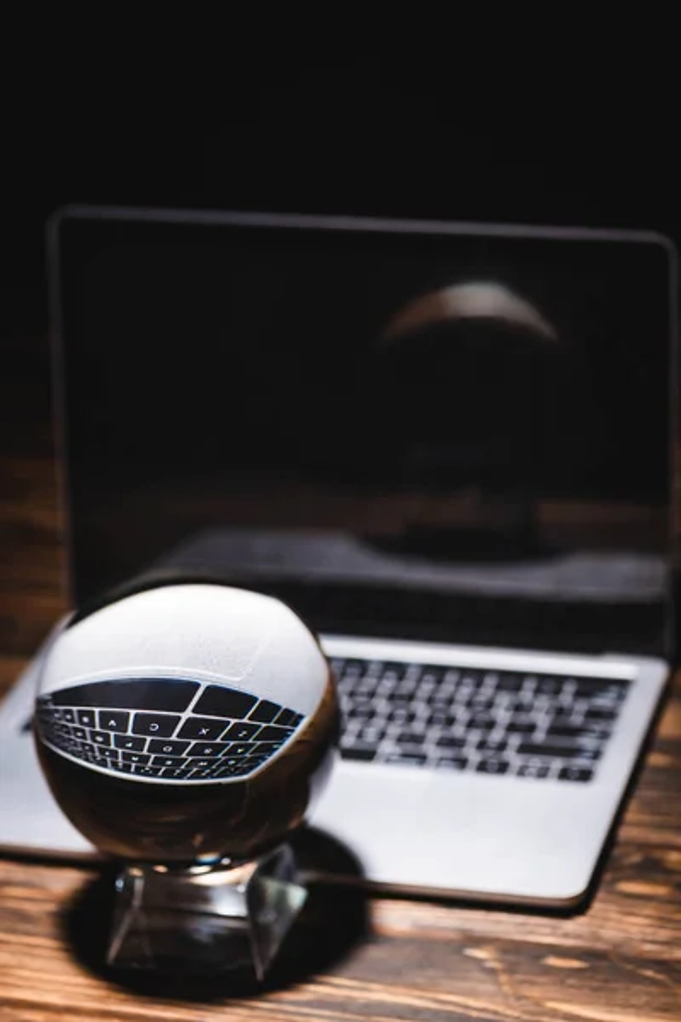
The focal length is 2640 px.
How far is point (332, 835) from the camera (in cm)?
107.7
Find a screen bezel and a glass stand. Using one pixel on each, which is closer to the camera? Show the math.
Screen bezel: pixel (344, 227), depth ≈ 121.5 cm
Glass stand: pixel (205, 915), depth ≈ 100.9 cm
Compare the depths: 100.9 < 121.5
Closer: glass stand
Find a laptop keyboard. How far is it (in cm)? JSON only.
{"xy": [370, 724], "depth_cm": 115.9}
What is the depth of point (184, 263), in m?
1.242
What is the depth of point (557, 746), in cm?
112.9
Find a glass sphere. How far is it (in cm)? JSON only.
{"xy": [188, 724], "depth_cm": 95.5}
